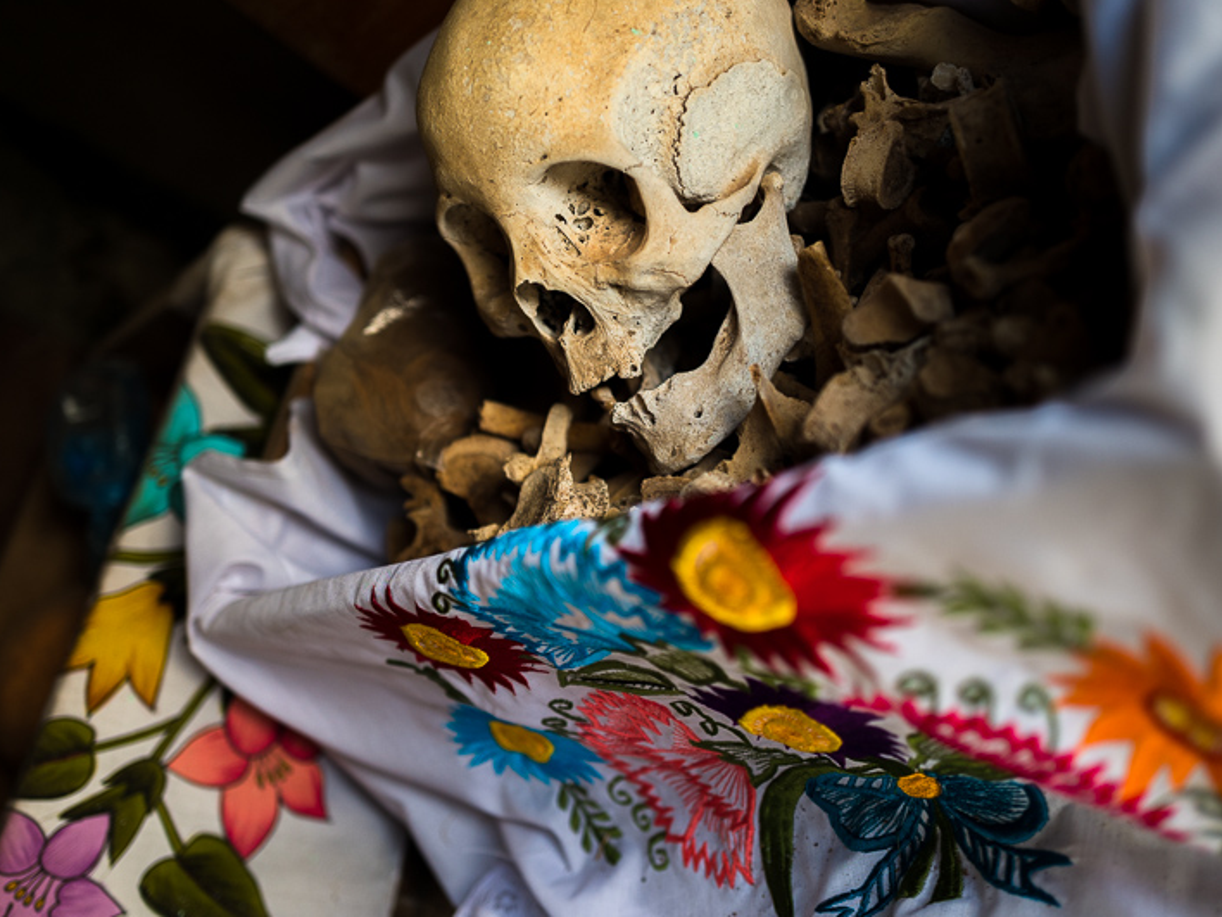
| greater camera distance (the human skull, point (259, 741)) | point (259, 741) |
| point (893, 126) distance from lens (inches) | 18.7 |
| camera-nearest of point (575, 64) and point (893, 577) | point (893, 577) |
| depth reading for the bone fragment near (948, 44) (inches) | 19.3 |
